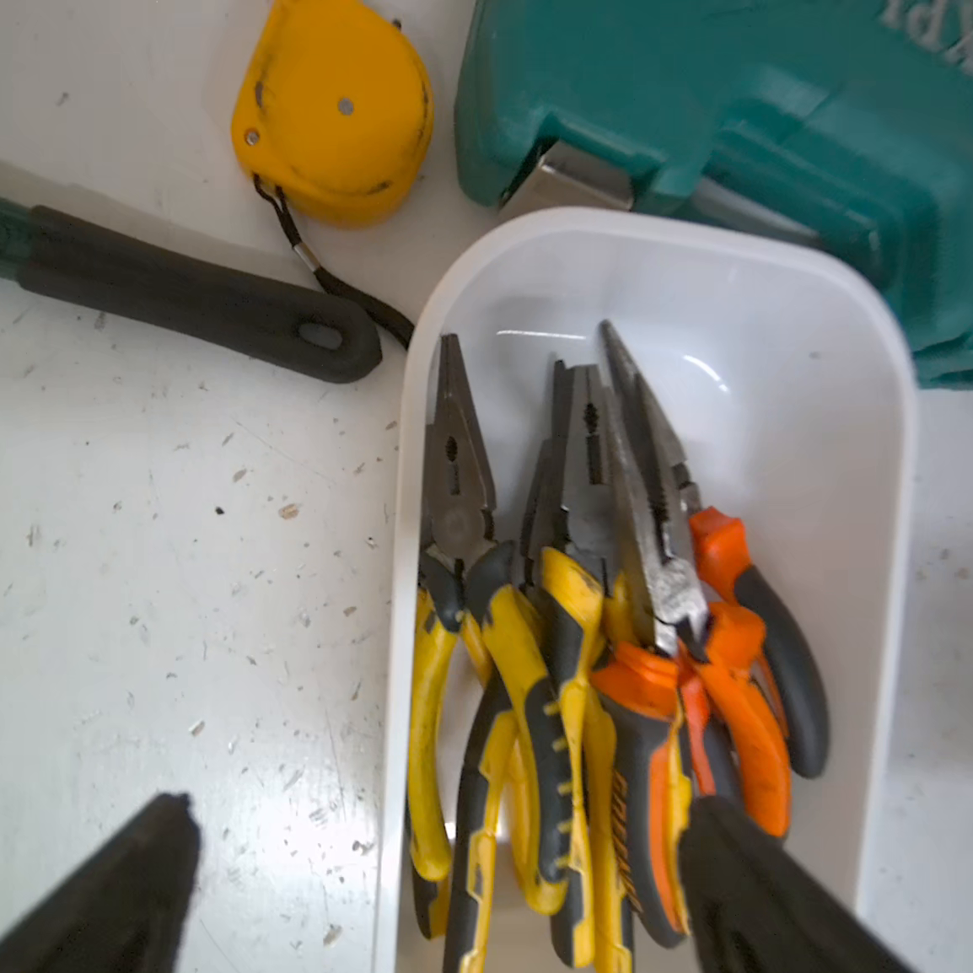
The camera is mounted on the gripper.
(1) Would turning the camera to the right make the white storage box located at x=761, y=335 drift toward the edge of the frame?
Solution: No
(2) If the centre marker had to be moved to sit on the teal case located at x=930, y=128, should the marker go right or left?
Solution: Right
